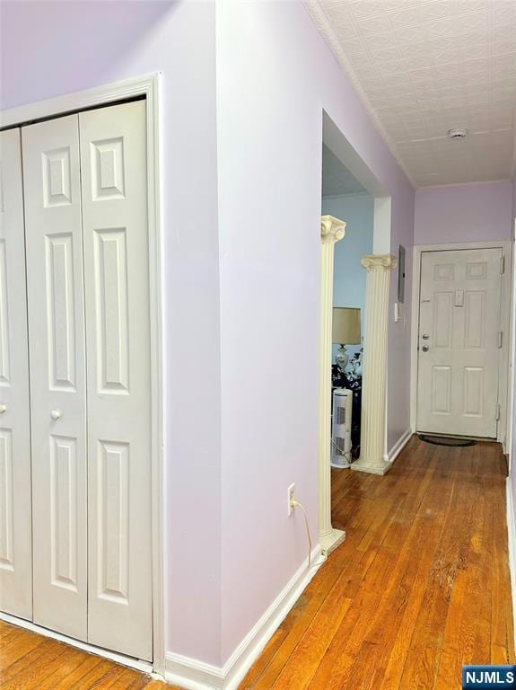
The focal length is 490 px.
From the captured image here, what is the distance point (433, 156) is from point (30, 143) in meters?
3.33

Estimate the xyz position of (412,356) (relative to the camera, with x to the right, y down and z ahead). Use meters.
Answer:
(1.66, 0.12, 5.23)

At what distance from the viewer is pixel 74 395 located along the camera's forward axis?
6.00 feet

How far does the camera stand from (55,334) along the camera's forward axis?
186 cm

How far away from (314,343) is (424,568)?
126cm

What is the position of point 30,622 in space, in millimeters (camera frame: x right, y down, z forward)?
(-923, 1122, 1974)

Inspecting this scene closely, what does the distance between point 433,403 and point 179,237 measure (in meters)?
4.32

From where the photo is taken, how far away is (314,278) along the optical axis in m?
2.35

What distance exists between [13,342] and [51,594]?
101cm

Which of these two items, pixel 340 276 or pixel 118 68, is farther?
pixel 340 276

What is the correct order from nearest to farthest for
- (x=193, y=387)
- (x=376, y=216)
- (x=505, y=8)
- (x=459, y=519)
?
(x=193, y=387) < (x=505, y=8) < (x=459, y=519) < (x=376, y=216)

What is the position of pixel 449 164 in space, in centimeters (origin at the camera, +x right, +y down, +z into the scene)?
(169, -159, 430)

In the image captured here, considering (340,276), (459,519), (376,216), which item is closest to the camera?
(459,519)

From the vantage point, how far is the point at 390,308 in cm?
422

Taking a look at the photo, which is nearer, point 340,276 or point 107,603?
point 107,603

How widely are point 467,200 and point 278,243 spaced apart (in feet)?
12.5

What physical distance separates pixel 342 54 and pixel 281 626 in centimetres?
271

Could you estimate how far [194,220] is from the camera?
156cm

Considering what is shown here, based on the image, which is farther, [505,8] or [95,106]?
[505,8]

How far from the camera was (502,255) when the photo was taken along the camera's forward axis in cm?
487

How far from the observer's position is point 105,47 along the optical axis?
1.68m

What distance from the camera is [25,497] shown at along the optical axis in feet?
6.48

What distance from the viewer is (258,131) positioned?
5.80 ft
